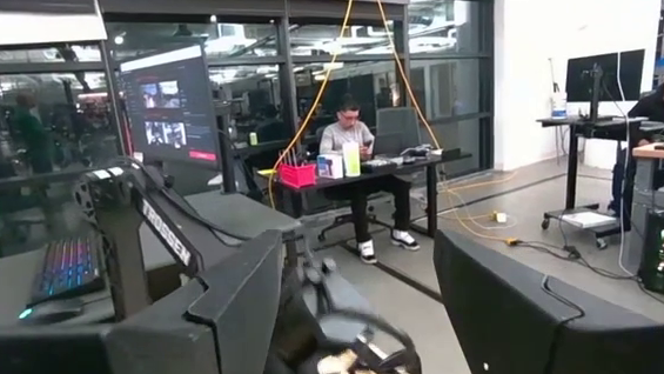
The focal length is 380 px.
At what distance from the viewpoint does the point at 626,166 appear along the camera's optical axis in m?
2.83

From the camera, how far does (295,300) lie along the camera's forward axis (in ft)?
1.06

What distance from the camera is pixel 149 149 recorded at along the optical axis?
3.976ft

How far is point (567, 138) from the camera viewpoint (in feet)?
18.80

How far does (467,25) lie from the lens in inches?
199.74

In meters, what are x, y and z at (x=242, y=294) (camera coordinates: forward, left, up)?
(0.070, 0.016, -0.020)

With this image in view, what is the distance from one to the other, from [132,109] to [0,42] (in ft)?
8.38

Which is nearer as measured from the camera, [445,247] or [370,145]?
[445,247]

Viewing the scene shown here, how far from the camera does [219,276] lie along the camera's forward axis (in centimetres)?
7.5

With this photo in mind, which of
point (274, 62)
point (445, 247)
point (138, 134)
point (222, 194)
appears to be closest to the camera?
point (445, 247)

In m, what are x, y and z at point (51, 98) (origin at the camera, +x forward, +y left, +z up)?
(3.116, 2.353, 0.742)

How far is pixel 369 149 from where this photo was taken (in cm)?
288.4

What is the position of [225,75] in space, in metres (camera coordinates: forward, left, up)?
(3.749, 1.067, 1.108)

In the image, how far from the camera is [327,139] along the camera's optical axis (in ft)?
10.84

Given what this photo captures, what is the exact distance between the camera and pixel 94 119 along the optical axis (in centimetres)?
329.1

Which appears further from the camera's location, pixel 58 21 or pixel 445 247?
pixel 58 21

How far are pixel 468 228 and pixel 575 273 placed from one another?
1.02 meters

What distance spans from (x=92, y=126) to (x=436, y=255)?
3876 mm

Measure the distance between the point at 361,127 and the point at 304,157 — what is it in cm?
97.6

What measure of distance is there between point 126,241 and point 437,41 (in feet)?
16.77

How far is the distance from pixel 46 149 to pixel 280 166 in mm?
2171

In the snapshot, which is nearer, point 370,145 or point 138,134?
point 138,134

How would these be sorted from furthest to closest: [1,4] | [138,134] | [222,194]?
[1,4], [222,194], [138,134]
